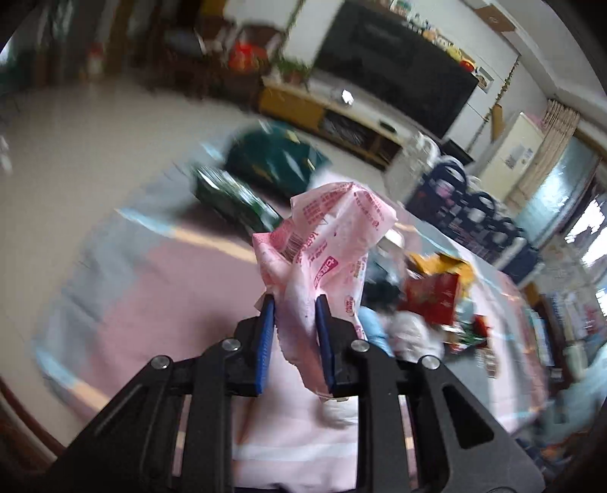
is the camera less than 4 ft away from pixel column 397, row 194 No.
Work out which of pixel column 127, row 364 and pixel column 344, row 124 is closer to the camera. Pixel column 127, row 364 is the nearer one.
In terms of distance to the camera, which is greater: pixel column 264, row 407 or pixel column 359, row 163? Pixel column 359, row 163, I'd say.
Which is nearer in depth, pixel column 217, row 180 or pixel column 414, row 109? The nearer one is pixel column 217, row 180.
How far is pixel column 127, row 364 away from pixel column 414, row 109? Best guess: 9.2 ft.
